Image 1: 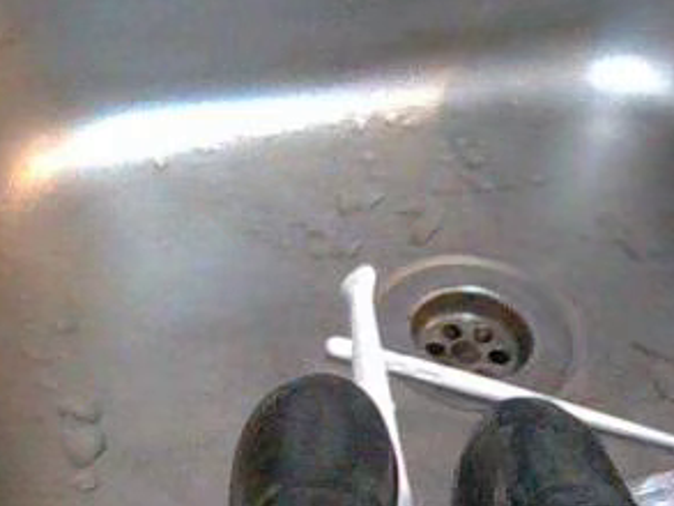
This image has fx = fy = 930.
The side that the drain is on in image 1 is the right.
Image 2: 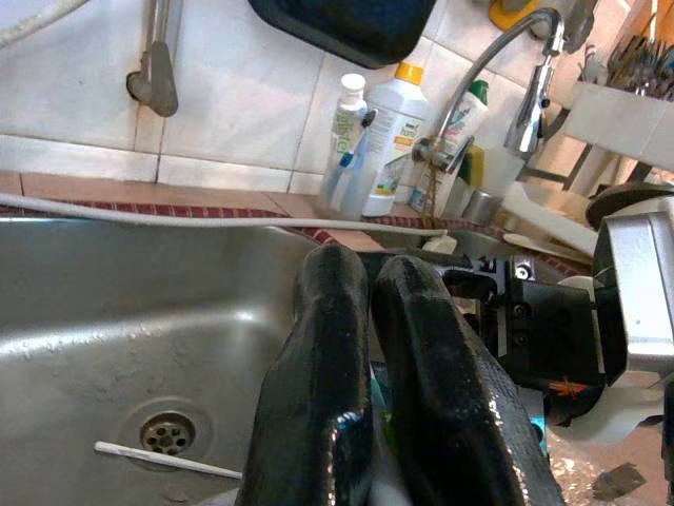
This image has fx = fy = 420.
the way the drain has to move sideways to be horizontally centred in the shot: right.
